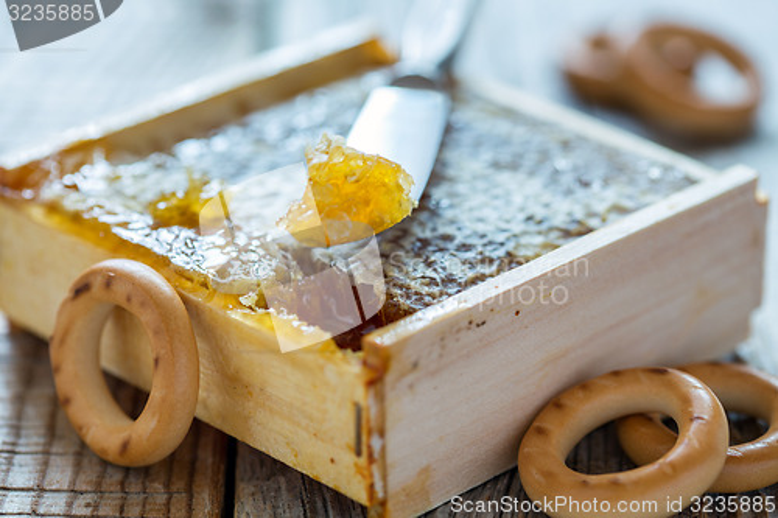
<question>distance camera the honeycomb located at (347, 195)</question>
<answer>45 cm.</answer>
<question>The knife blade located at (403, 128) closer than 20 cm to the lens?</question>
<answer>No.</answer>
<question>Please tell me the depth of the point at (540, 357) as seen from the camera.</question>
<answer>44 cm.</answer>
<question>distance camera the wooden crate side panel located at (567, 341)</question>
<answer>45 cm.</answer>
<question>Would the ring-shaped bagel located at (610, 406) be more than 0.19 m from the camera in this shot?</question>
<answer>Yes.</answer>
